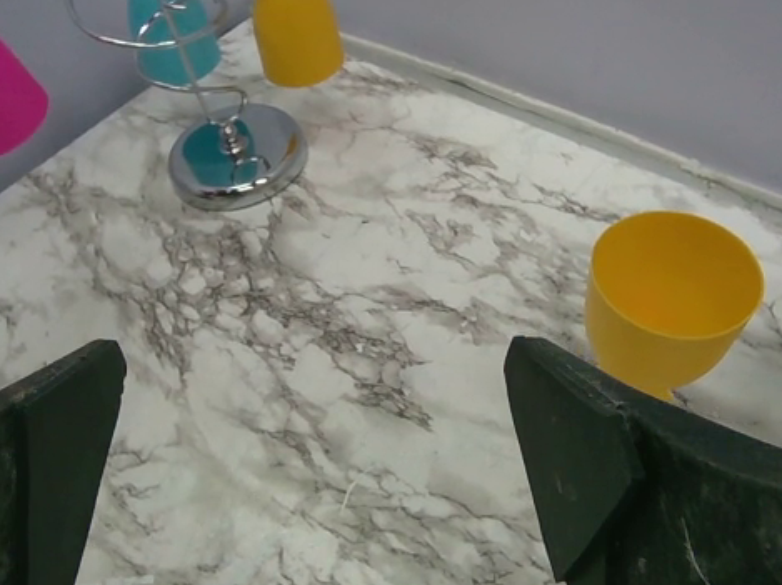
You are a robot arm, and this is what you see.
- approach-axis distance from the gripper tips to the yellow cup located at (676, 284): 15.2 centimeters
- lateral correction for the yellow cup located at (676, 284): right
